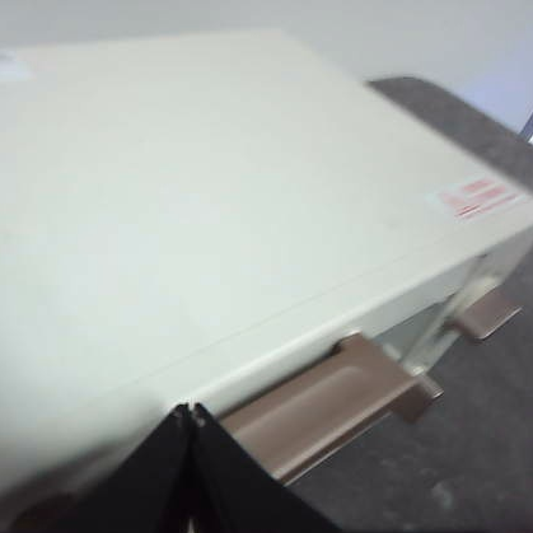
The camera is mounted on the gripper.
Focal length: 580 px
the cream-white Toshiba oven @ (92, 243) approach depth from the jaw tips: 99 mm
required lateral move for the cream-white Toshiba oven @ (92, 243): left
